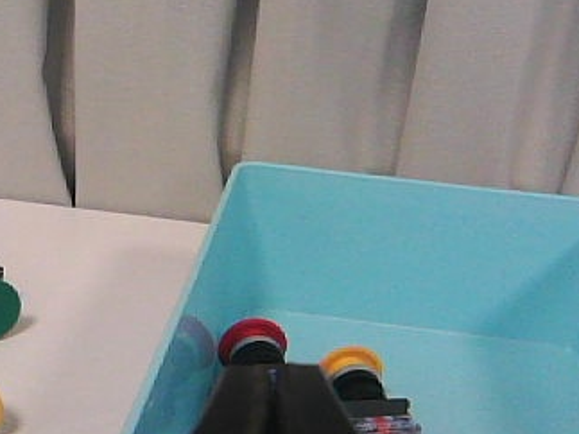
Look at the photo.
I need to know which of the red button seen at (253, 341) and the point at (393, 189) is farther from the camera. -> the point at (393, 189)
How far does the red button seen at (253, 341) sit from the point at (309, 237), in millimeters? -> around 108 millimeters
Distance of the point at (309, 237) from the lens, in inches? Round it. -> around 22 inches
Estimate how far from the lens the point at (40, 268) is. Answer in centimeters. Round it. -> around 61 centimeters
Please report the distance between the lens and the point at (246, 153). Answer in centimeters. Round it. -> around 67 centimeters
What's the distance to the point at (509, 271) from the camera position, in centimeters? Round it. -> around 55 centimeters
